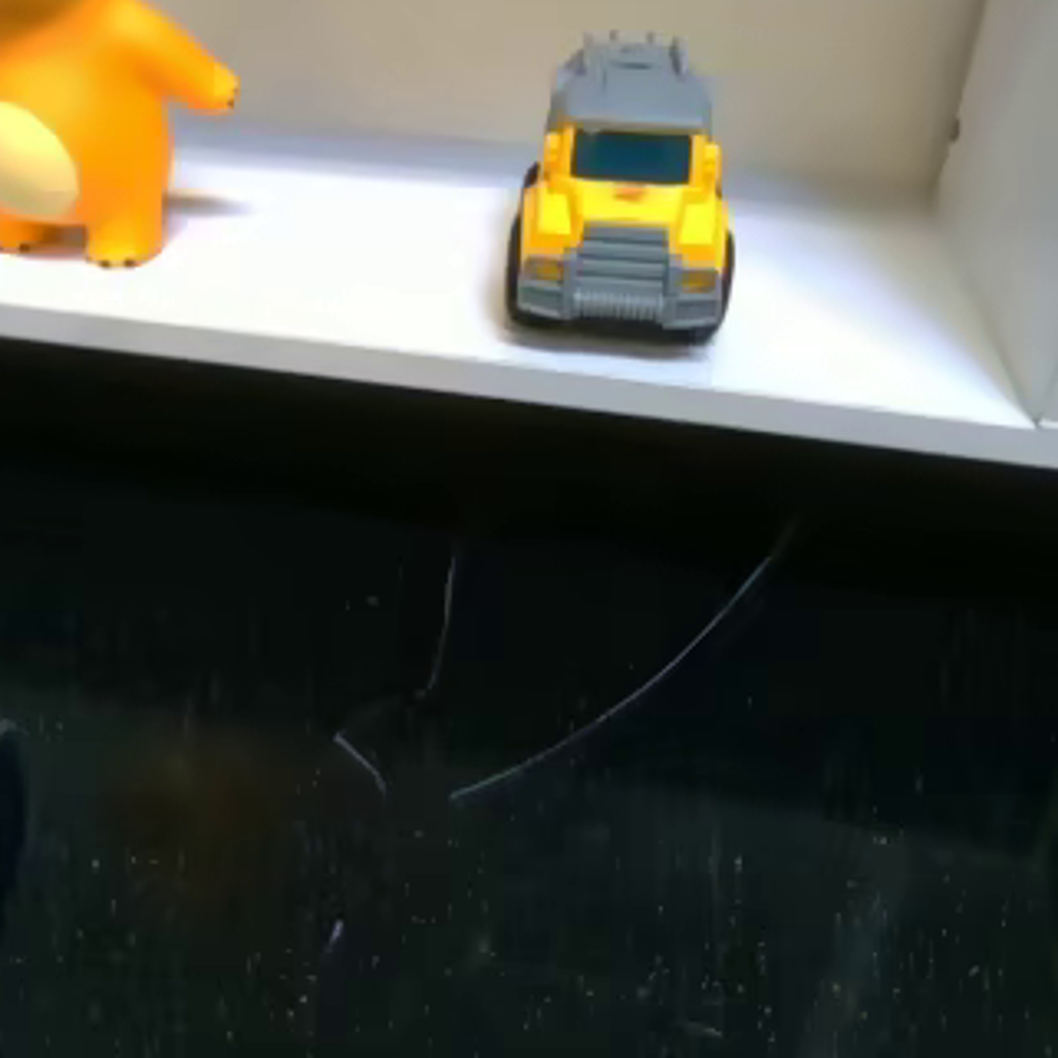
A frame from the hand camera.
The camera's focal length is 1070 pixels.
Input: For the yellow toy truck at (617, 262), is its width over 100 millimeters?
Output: No.
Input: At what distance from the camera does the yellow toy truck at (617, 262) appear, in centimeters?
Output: Close to 28.5 centimeters.
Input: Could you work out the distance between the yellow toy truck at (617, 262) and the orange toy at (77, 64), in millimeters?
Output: Straight line: 169 millimeters.
